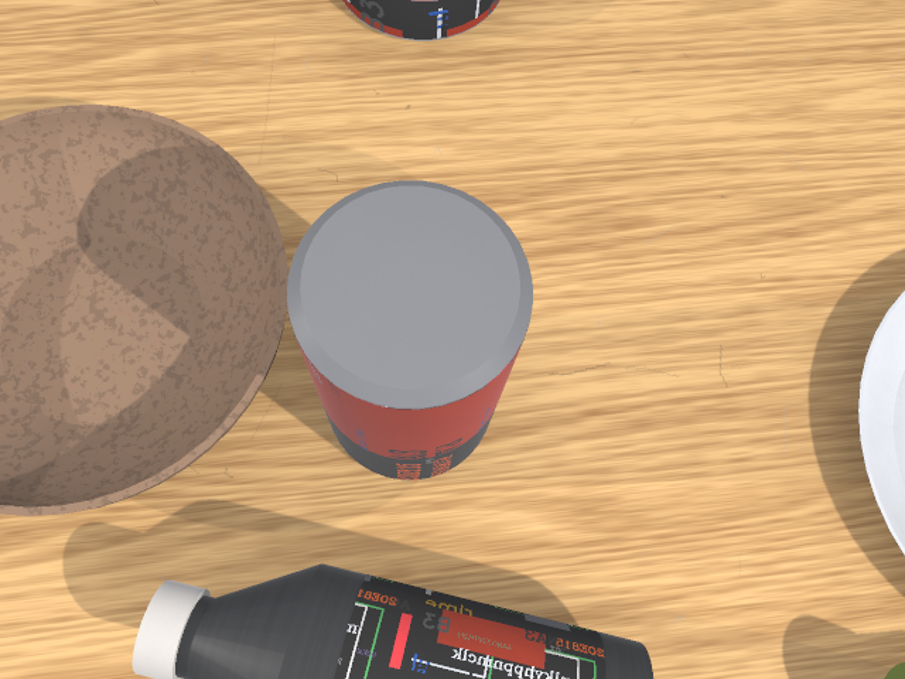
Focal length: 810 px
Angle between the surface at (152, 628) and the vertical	89°
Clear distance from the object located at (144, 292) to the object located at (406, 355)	15 mm
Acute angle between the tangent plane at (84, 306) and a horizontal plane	0°
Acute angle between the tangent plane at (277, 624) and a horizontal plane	37°
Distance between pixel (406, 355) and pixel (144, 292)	172 mm
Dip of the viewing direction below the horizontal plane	71°
